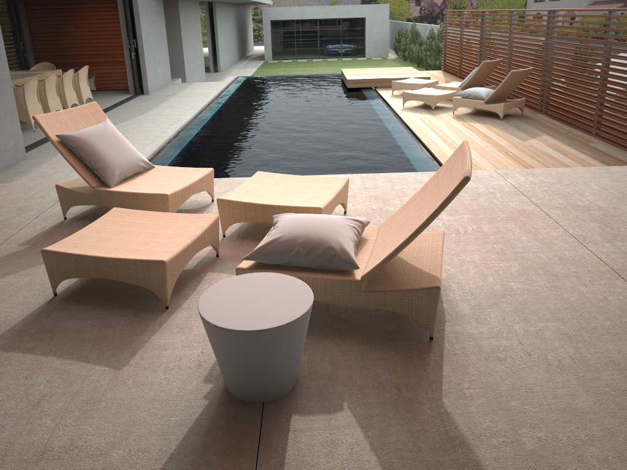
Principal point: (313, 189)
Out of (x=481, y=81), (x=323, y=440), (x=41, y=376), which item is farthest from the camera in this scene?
(x=481, y=81)

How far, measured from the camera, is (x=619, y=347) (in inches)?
98.3

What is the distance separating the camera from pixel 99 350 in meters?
2.59

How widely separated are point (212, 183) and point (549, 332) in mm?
2845

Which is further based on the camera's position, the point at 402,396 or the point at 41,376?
the point at 41,376

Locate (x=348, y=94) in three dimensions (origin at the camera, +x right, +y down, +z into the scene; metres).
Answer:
(0.79, -2.17, 12.32)

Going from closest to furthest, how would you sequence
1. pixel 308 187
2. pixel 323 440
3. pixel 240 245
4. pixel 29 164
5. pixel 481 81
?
pixel 323 440 → pixel 240 245 → pixel 308 187 → pixel 29 164 → pixel 481 81

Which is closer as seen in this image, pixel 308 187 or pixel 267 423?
pixel 267 423

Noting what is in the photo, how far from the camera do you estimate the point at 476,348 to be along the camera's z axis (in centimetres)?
252

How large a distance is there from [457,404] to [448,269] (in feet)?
3.95

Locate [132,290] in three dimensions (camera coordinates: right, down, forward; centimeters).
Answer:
(-105, 59, 315)

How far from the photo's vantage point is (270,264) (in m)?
2.73

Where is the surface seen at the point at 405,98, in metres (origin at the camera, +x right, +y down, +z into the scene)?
(1.78, -1.76, 10.46)

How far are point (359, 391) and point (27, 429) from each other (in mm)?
1314

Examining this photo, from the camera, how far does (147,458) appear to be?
1950mm

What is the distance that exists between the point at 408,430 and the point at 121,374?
127 centimetres

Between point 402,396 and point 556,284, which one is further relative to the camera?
point 556,284

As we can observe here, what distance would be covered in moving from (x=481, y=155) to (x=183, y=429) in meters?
5.69

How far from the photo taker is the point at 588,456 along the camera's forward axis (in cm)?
190

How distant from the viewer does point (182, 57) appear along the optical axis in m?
17.0

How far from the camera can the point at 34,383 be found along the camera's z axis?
2.37 m

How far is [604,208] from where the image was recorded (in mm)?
4177

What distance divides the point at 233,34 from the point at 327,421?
92.5 ft
